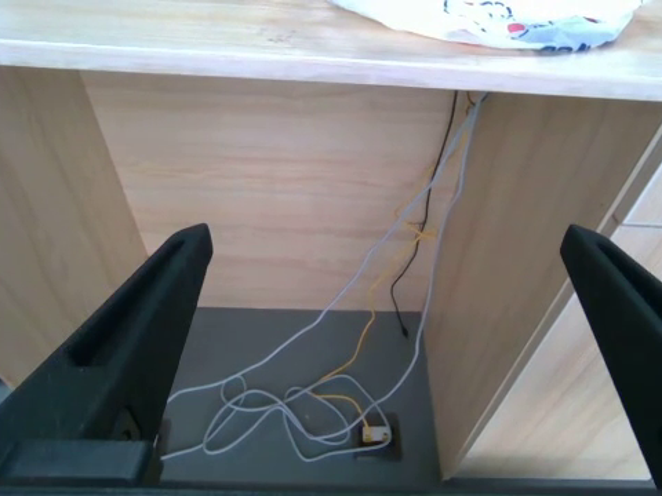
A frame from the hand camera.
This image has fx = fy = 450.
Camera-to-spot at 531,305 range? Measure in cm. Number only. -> 62.0
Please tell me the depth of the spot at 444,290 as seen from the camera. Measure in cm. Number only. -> 104.9
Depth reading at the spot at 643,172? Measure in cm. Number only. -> 41.0
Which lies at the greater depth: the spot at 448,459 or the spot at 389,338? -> spot at 389,338
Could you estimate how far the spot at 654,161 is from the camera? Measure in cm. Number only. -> 39.7
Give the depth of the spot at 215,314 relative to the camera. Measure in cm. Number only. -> 130.5
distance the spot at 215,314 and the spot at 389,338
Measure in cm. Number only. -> 48.6
